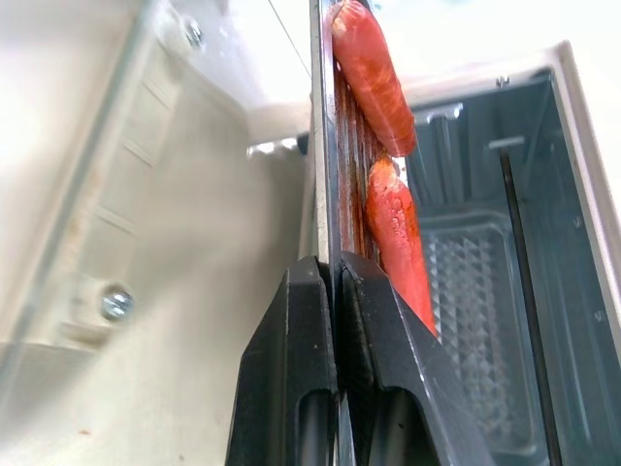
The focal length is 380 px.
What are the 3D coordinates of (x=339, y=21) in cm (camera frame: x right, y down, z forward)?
(1.0, -6.6, 11.9)

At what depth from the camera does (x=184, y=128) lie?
0.225 metres

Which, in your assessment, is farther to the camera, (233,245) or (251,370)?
(233,245)

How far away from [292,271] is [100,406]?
117mm

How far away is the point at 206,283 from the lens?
219mm

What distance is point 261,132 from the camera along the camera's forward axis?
0.302 meters

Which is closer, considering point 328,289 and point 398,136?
point 328,289

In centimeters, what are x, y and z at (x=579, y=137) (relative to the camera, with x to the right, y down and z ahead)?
(14.6, -5.0, 20.1)

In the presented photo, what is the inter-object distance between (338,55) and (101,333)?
138mm

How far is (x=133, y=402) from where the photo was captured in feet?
0.529

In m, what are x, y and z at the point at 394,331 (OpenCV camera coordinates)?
(0.015, 0.017, 0.065)

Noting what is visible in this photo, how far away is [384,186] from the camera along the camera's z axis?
0.133 meters

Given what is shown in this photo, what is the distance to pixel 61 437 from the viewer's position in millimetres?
133

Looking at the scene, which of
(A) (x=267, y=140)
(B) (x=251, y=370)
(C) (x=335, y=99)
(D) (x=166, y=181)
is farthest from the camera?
(A) (x=267, y=140)

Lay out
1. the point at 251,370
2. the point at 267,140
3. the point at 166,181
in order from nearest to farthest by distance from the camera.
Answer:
1. the point at 251,370
2. the point at 166,181
3. the point at 267,140

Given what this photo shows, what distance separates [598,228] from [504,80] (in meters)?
0.111

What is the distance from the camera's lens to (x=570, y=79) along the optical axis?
0.212 metres

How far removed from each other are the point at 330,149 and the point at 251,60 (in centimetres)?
26.1

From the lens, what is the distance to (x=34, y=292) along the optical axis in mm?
132

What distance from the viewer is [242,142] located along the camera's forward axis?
0.939ft

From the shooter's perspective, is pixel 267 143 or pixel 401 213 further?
pixel 267 143

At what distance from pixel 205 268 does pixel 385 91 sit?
138 millimetres
